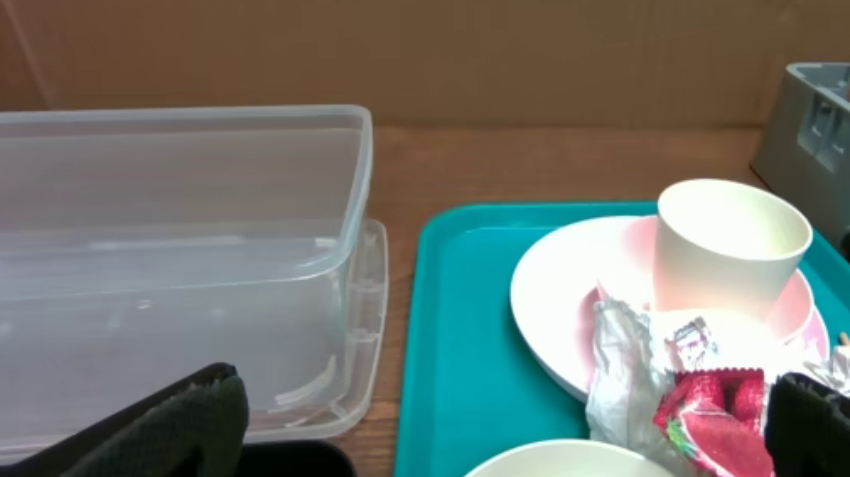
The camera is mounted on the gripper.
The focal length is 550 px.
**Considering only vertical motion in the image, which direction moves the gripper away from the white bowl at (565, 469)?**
up

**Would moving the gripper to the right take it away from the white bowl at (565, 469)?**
no

